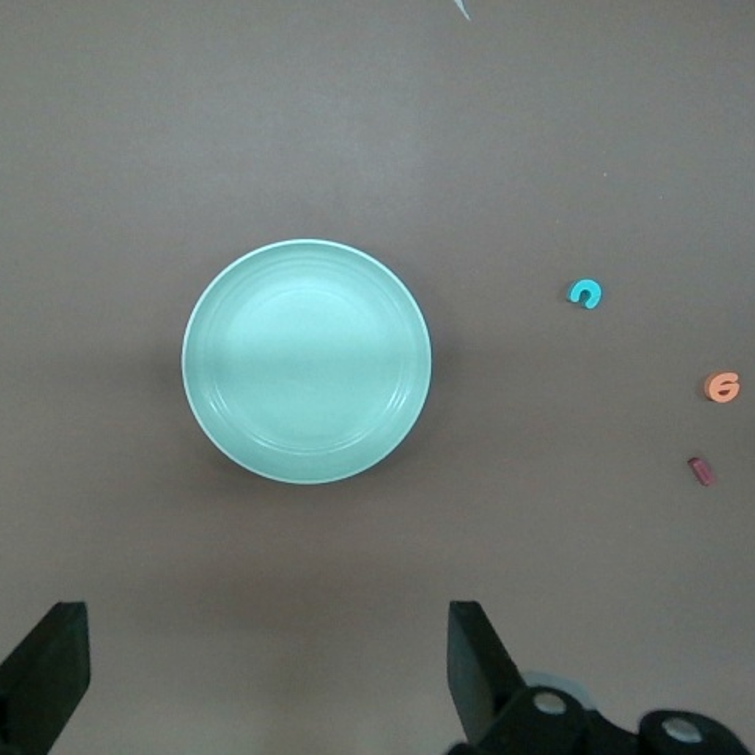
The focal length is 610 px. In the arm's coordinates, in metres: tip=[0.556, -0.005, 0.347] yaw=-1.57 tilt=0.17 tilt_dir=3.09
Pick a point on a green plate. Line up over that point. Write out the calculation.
Green plate: at (305, 354)
Where the gripper would land: (298, 349)
Error right in the picture ≈ 0.006 m
Error up in the picture ≈ -0.005 m
Picture right, in the arm's axes = (cos(yaw), sin(yaw)) = (cos(-1.57), sin(-1.57)) = (0.001, -1.000)
Picture up, in the arm's axes = (-sin(yaw), cos(yaw)) = (1.000, 0.001)
Move = error right × picture right + error up × picture up = 0.006 × (0.001, -1.000) + (-0.005) × (1.000, 0.001) = (-0.005, -0.006) m
Goal = tip + move = (0.556, -0.005) + (-0.005, -0.006) = (0.551, -0.011) m
Length of the move = √((-0.005)² + (-0.006)²) = 0.008 m
Lined up to begin with (within 0.02 m)? 0.008 < 0.02, so yes
